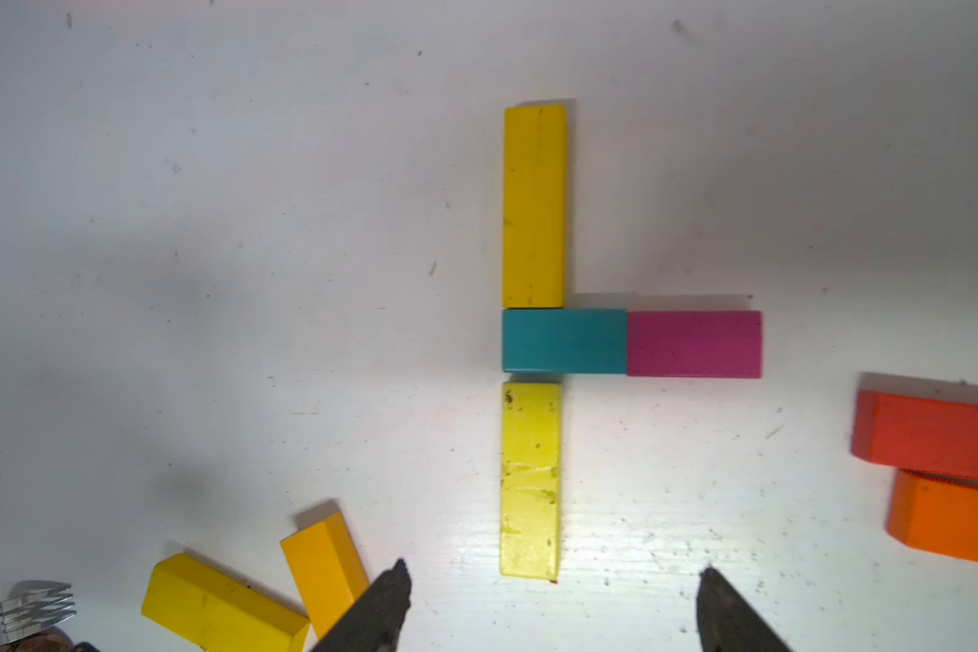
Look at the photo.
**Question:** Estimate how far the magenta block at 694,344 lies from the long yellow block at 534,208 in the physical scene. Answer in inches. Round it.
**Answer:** approx 4 in

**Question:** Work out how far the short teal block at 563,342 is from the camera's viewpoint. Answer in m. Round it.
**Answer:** Roughly 0.19 m.

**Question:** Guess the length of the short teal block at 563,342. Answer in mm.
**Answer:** close to 59 mm

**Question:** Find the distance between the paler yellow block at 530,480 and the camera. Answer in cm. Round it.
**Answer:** It's about 20 cm away.

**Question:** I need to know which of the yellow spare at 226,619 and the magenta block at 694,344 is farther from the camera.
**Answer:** The yellow spare is deeper.

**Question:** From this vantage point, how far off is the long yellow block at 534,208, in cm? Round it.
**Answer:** About 19 cm from the camera.

